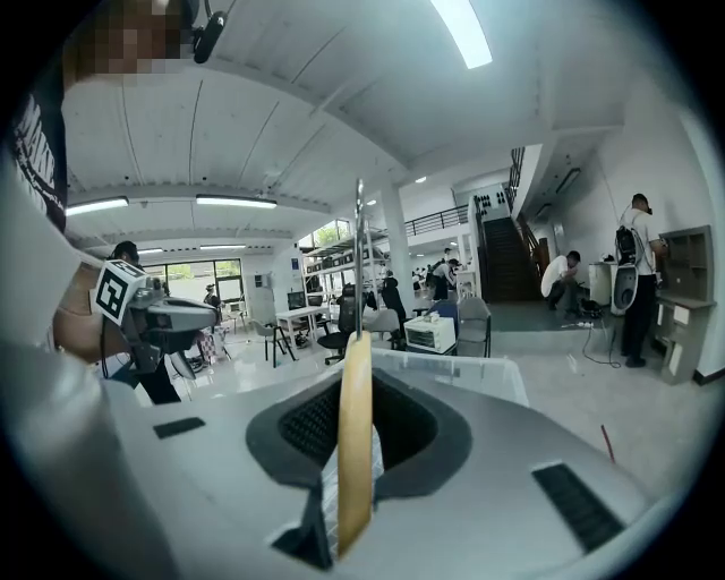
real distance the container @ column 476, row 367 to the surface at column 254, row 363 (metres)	3.24
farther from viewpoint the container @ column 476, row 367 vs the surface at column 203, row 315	container @ column 476, row 367
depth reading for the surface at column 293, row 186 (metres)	2.48
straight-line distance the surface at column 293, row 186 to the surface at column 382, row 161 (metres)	1.47
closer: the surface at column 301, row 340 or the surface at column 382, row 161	surface at column 382, row 161
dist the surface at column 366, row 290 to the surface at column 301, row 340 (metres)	1.86
